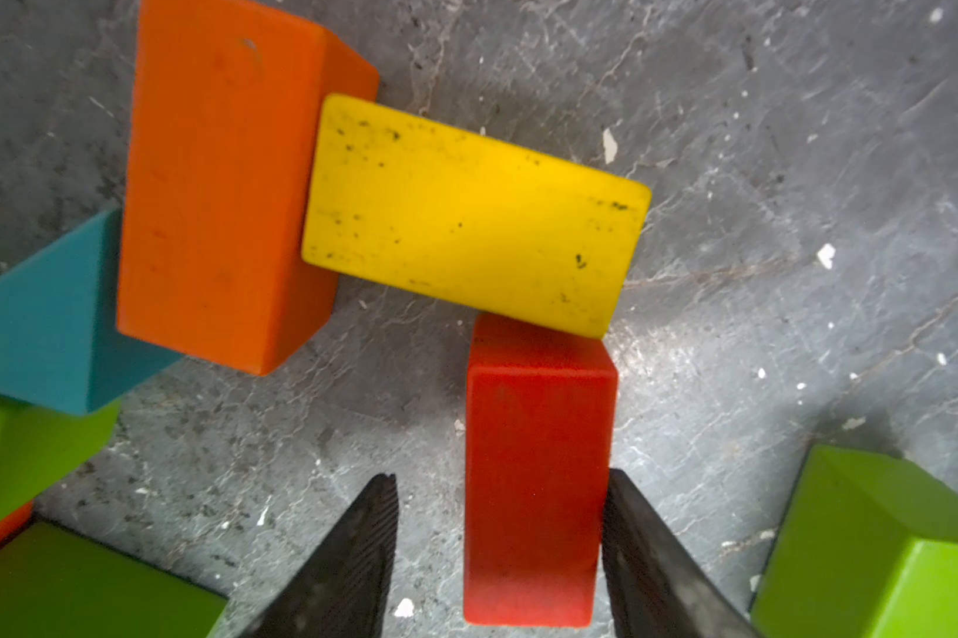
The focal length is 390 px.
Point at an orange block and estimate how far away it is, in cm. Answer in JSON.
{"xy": [221, 295], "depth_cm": 7.1}
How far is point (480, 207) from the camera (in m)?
0.068
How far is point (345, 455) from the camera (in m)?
0.113
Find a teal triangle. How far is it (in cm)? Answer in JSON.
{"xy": [29, 341], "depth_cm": 7.3}
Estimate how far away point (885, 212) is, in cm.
9.7
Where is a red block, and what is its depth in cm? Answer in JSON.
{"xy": [542, 378], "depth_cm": 7.5}
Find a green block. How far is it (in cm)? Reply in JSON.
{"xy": [891, 566], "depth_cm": 8.9}
